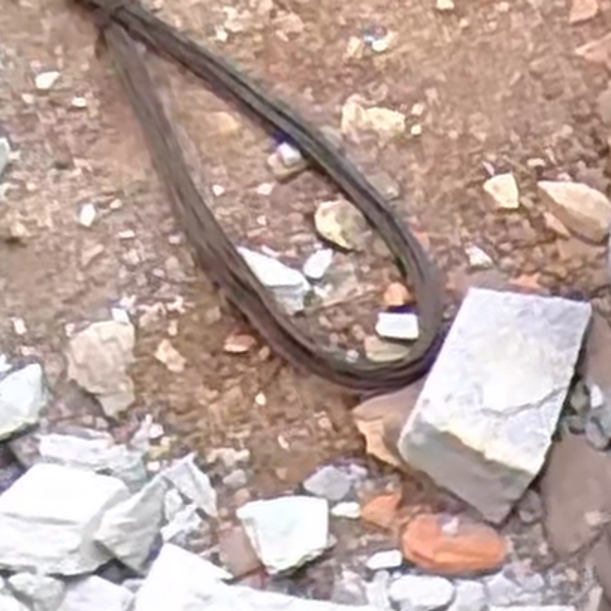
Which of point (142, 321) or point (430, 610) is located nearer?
point (430, 610)

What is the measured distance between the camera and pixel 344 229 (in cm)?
78.8

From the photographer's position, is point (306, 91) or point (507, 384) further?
point (306, 91)

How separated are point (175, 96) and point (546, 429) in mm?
362

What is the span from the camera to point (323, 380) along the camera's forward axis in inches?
29.35

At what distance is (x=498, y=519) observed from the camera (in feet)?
2.199

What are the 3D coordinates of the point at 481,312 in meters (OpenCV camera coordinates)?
(0.105, 0.004, 0.707)

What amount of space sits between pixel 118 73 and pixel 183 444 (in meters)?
0.274

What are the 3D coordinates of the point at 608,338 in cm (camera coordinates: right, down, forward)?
(19.2, 2.1, 73.9)

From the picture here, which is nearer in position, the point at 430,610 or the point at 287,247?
the point at 430,610

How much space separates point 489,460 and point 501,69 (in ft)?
1.071

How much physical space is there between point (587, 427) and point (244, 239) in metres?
0.257

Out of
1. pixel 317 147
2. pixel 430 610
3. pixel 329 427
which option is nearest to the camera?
pixel 430 610

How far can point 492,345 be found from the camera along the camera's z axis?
682mm

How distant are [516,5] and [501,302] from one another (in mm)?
267

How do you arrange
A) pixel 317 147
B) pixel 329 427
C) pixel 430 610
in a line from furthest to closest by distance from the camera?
1. pixel 317 147
2. pixel 329 427
3. pixel 430 610

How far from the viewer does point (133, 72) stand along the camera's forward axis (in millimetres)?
866

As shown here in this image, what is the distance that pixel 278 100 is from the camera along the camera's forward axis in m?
0.829

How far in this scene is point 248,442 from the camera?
0.751m

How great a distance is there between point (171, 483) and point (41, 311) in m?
0.155

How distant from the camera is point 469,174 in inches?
31.60

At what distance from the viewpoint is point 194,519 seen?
2.523ft

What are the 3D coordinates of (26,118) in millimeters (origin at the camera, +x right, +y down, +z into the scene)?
(-201, -135, 899)
